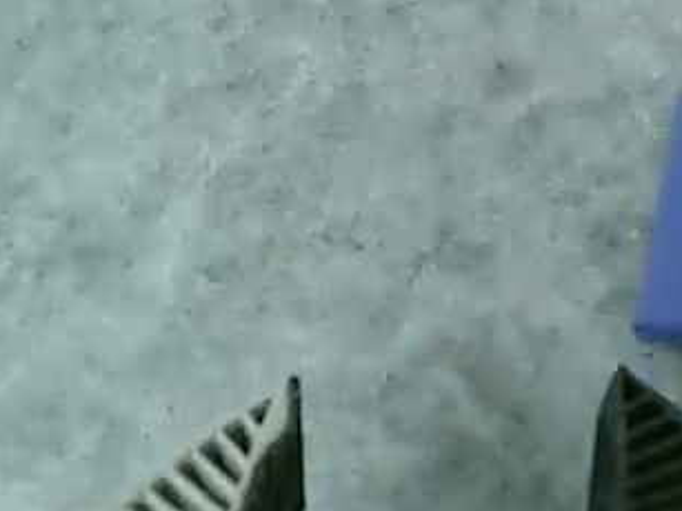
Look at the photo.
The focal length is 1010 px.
[INFO] the surface at (167, 145) to the surface at (96, 69) straight line: 1 inch
[INFO] the surface at (167, 145) camera distance: 8 inches
[INFO] distance from the surface at (443, 134) to the surface at (127, 461): 3 inches
[INFO] distance camera to the surface at (261, 112): 8 inches
[INFO] the surface at (127, 461)/the surface at (96, 69) closer to camera: the surface at (127, 461)
[INFO] the surface at (443, 134) camera range: 7 inches
